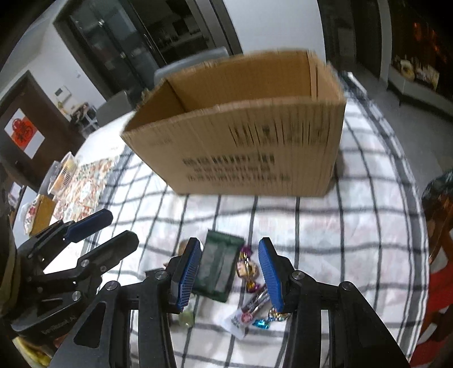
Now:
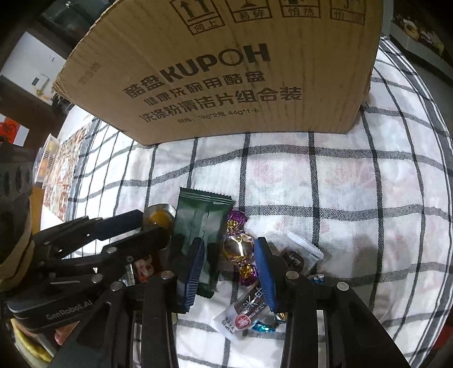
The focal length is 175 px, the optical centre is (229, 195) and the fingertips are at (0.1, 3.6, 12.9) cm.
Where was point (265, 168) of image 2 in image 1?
[266, 220]
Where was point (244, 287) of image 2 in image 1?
[248, 295]
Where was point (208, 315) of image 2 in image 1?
[220, 317]
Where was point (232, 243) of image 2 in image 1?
[242, 266]
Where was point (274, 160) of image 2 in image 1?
[272, 216]
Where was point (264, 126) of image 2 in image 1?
[267, 193]
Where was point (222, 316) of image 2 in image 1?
[231, 316]
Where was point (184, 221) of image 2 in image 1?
[209, 252]
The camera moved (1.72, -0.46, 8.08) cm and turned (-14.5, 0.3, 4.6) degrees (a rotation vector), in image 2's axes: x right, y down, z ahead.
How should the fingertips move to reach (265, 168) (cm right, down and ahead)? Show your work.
Same point in image 1: (266, 220)
Lens distortion: small
With the camera's turn undone = (266, 220) rotated by (14.5, -0.3, -4.6) degrees = (265, 172)
Shift in y = 172 − 168 = 4 px, too small to triangulate
Depth ≈ 14.5 cm
Right of the camera = (x − centre x) × depth ÷ focal length = (265 − 229) × 14.5 ÷ 175 = 3.0 cm
Down from the camera = (y − centre y) × depth ÷ focal length = (168 − 195) × 14.5 ÷ 175 = -2.2 cm
From the fingertips = (right, down, depth) − fingertips = (3.0, -2.2, 14.5) − (0.1, 3.6, 12.9) = (2.9, -5.8, 1.6) cm
Would closing now pinch that exact spot? no
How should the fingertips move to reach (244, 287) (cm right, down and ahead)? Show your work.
Same point in image 1: (248, 295)
Lens distortion: too large to triangulate
Depth ≈ 12.8 cm
Right of the camera ≈ 1.2 cm
Down from the camera ≈ 7.5 cm
From the fingertips = (right, down, depth) − fingertips = (1.2, 7.5, 12.8) − (0.1, 3.6, 12.9) = (1.1, 3.9, -0.1) cm
Would closing now pinch that exact spot? no
